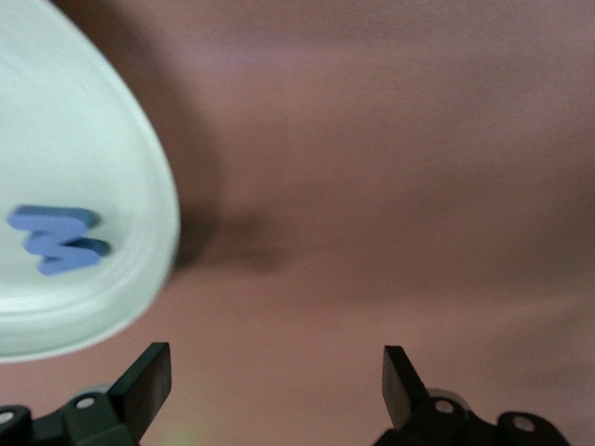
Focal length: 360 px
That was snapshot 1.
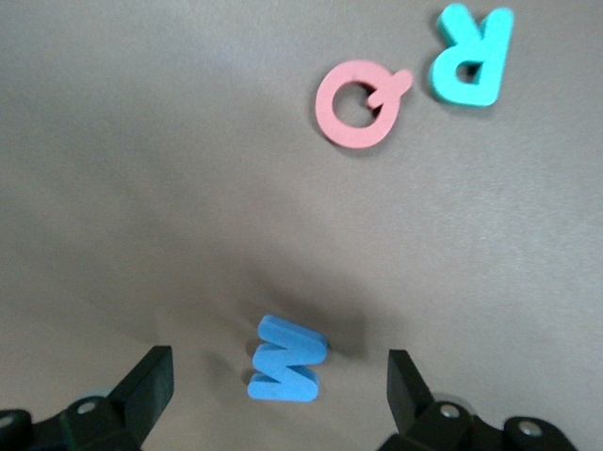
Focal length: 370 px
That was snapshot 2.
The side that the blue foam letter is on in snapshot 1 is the left.
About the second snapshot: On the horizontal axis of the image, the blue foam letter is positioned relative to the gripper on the right.
